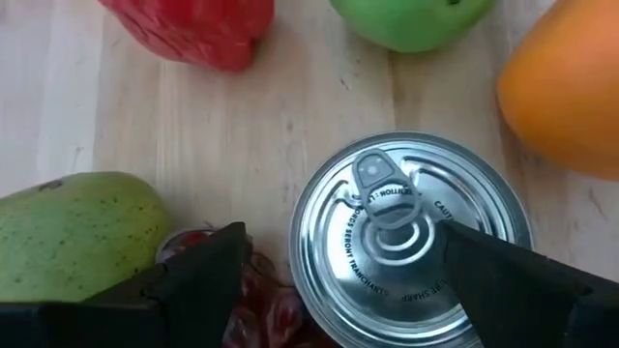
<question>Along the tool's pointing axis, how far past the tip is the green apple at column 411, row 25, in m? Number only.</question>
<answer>0.036</answer>
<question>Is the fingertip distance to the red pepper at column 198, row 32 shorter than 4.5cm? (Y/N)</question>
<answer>N</answer>
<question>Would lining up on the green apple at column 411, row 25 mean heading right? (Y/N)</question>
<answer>Y</answer>
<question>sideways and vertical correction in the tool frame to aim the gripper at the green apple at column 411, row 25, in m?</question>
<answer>0.028 right / 0.069 up</answer>
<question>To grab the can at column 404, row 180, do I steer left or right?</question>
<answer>right</answer>
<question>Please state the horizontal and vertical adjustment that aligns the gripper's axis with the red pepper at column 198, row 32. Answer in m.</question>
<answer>0.057 left / 0.068 up</answer>
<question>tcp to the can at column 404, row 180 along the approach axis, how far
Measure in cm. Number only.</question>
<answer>1.2</answer>
